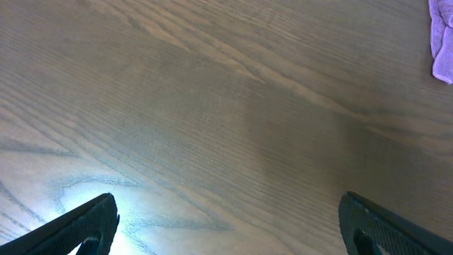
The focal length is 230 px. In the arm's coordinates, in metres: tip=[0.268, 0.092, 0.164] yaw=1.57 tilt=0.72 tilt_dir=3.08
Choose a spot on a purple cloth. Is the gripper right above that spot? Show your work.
Purple cloth: at (441, 46)
Where the gripper would land: (217, 200)
Gap right in the picture ≈ 0.312 m
Gap up in the picture ≈ 0.208 m
Picture right, in the arm's axes = (cos(yaw), sin(yaw)) = (cos(1.57), sin(1.57)) = (0.001, 1.000)
Picture up, in the arm's axes = (-sin(yaw), cos(yaw)) = (-1.000, 0.001)
Move = gap right × picture right + gap up × picture up = 0.312 × (0.001, 1.000) + 0.208 × (-1.000, 0.001) = (-0.208, 0.312) m
Target = tip + move = (0.268, 0.092) + (-0.208, 0.312) = (0.060, 0.404) m
Distance to move = √((-0.208)² + 0.312²) = 0.375 m
Lined up (within 0.02 m)? 0.375 ≥ 0.02, so no
